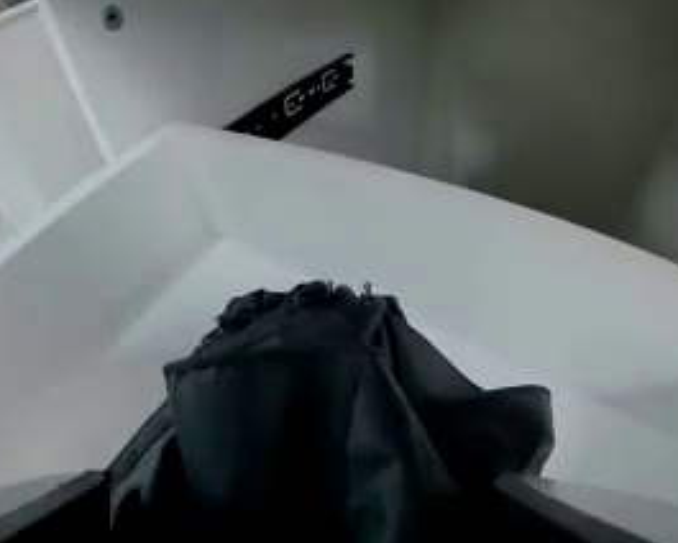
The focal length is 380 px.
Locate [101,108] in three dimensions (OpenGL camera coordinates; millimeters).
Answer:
(-140, 99, -197)

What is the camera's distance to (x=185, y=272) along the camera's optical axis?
24.1cm

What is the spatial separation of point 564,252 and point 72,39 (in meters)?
0.255

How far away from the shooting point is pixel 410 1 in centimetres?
43.9

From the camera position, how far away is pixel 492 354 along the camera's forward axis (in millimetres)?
183

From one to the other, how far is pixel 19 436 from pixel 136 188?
15.8 centimetres

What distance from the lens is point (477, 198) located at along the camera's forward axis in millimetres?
148

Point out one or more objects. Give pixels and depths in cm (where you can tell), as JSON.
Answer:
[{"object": "open white drawer", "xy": [510, 321], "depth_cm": 16.5}, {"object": "folded black umbrella", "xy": [315, 526]}]

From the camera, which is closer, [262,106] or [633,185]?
[262,106]

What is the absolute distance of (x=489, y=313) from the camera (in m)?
0.169

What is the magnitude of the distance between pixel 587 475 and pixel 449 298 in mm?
100

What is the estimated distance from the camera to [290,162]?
180 mm

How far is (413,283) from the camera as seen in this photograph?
0.185 meters

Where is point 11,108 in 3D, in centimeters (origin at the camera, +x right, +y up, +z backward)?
(-56.9, 29.6, -51.8)

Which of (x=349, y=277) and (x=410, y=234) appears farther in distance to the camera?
(x=349, y=277)

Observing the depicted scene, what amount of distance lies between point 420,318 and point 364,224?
0.058 metres

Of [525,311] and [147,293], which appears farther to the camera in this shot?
[147,293]

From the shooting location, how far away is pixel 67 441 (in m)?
0.164
